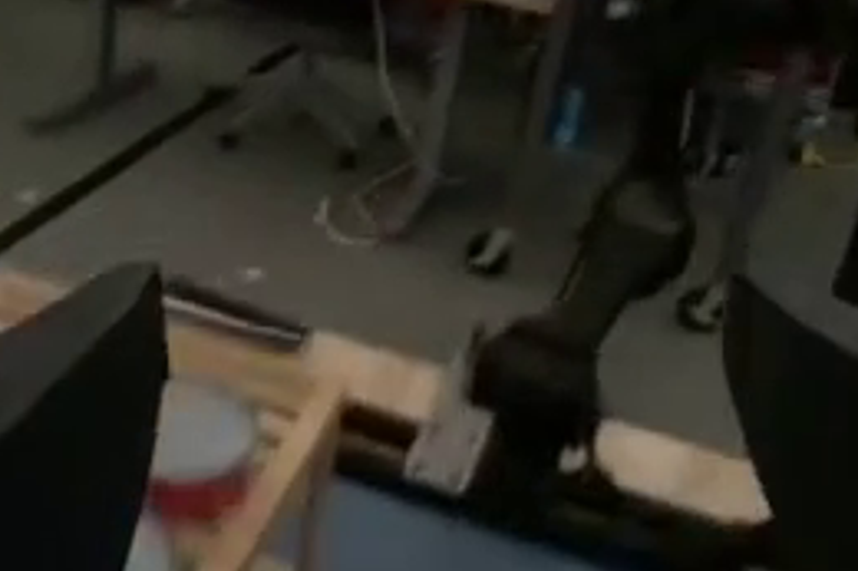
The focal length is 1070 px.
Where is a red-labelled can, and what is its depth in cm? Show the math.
Location: (209, 424)
Endpoints: (192, 523), (214, 390)
Span in pixels = √((214 - 192)² + (523 - 390)²) = 135 px
Physical span ≈ 7.1 cm
Depth = focal length × physical span / span in pixels = 1070 × 7.1 / 135 = 56.3 cm
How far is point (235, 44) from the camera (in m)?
4.25
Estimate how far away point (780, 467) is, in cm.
9.8
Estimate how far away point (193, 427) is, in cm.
55.3
